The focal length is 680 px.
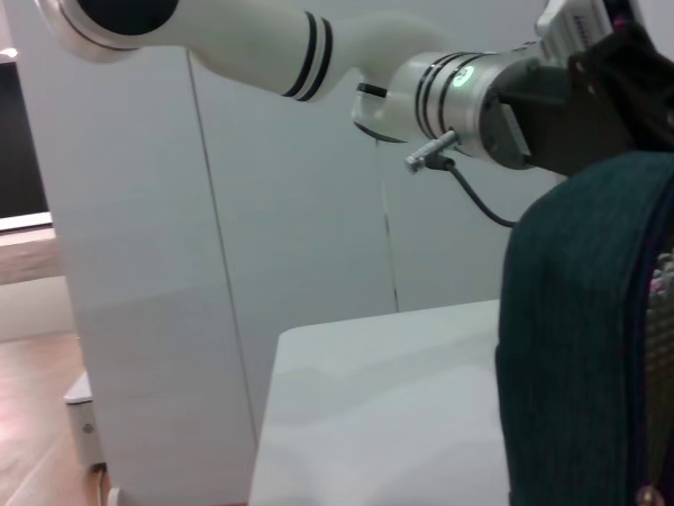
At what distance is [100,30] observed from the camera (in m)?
0.409

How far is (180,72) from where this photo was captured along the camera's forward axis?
4.781ft

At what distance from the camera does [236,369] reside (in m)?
1.618

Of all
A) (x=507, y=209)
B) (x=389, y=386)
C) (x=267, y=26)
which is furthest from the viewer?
(x=507, y=209)

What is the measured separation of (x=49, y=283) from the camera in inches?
183.84

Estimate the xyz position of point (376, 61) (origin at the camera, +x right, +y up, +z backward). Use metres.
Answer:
(0.029, 0.137, -0.487)

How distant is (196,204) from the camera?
5.036 ft

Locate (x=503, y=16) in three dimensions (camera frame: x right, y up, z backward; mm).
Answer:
(328, 466, -1339)

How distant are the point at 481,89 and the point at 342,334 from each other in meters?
0.383

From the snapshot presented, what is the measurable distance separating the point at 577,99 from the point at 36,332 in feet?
12.435

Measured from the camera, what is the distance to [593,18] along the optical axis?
1.331 ft

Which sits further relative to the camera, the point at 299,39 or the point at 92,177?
the point at 92,177

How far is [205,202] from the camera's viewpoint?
1.533 m

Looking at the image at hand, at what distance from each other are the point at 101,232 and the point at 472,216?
2.733 ft

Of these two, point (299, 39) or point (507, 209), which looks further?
point (507, 209)

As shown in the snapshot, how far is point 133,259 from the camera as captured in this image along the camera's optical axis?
157.5 cm

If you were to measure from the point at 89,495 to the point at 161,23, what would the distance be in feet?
5.987

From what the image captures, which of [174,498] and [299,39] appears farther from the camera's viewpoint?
[174,498]

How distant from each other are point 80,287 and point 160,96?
48.4 centimetres

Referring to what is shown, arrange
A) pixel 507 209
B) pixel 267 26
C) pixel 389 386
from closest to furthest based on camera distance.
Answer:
pixel 267 26 → pixel 389 386 → pixel 507 209

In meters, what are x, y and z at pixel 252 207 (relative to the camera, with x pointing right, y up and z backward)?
(-0.191, 0.102, -1.530)

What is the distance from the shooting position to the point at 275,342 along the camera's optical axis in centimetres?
159.8

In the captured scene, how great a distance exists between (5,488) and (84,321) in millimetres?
773
